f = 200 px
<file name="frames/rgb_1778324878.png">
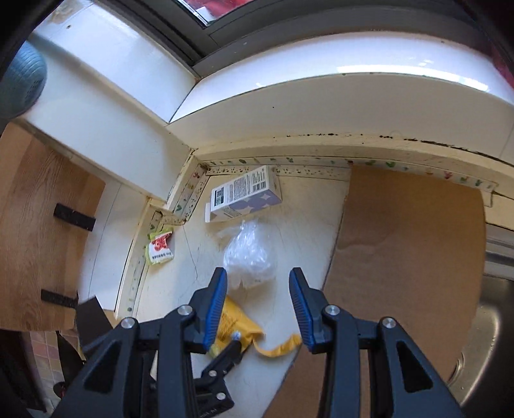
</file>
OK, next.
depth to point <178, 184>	12.2 inches
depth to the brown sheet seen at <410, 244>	5.4 inches
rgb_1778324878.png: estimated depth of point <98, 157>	7.9 inches
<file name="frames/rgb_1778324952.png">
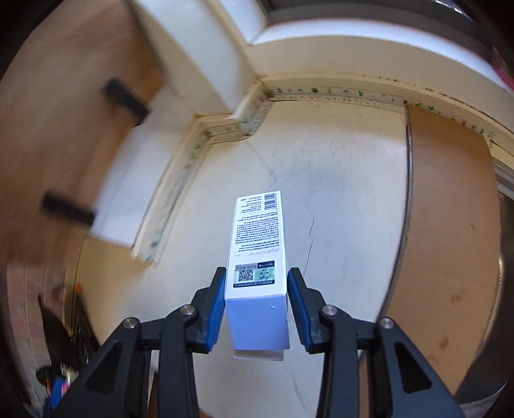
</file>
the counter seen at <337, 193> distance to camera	8.4 inches
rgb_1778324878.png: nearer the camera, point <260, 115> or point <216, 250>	Point <260, 115>
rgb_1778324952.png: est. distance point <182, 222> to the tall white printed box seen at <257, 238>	8.6 inches
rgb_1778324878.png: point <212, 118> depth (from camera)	8.9 inches
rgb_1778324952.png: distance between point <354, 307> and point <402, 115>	10.8 inches
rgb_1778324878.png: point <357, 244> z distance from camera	6.5 inches
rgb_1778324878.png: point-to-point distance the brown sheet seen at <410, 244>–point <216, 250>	9.2 inches
